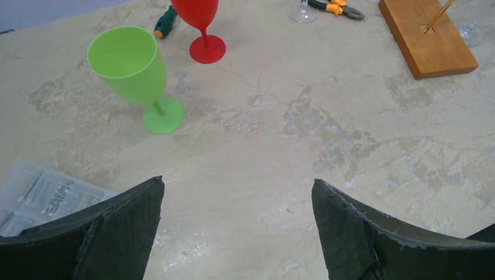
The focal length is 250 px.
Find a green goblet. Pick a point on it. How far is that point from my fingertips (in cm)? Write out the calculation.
Where the fingertips would meet: pixel (237, 183), depth ~ 14.8 cm
Green goblet: pixel (124, 58), depth ~ 34.9 cm
Forward = object depth - fingertip depth = 34.9 - 14.8 = 20.1 cm
Right of the fingertips ~ -17.0 cm
Down from the fingertips ~ -14.2 cm
Total distance = sqrt(forward**2 + right**2 + down**2) = sqrt(20.1**2 + (-17.0)**2 + (-14.2)**2) = 29.9 cm
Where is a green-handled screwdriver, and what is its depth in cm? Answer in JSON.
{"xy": [166, 21], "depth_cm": 51.5}
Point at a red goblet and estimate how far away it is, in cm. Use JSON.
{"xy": [197, 11], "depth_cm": 39.1}
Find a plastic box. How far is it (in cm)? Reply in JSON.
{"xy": [44, 195], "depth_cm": 38.8}
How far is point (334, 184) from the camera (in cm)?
40.8
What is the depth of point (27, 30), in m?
0.533
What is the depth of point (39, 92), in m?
0.472
